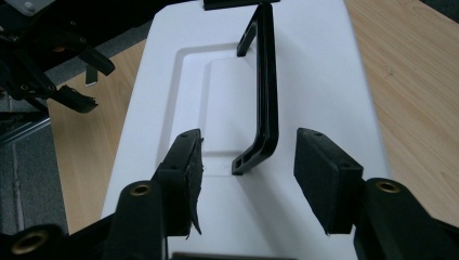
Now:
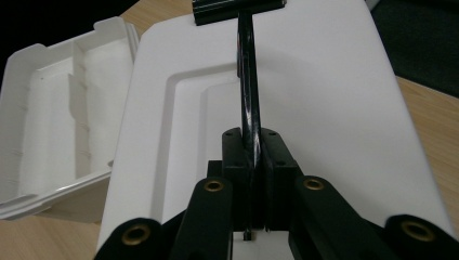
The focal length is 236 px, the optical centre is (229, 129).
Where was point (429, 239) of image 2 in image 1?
on the gripper
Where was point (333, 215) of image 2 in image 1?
on the gripper
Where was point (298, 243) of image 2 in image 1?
on the gripper
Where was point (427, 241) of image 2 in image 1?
on the gripper
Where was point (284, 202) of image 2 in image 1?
on the gripper
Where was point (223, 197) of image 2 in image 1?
on the gripper
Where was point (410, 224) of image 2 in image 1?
on the gripper
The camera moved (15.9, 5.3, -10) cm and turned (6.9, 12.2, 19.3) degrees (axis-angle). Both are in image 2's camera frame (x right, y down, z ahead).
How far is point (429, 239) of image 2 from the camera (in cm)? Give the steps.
Same point in image 1: it moves with the camera, so can't triangulate
Depth by eye ≈ 5.1 cm
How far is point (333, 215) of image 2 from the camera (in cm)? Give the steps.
Same point in image 1: it moves with the camera, so can't triangulate
Depth by eye ≈ 5.7 cm
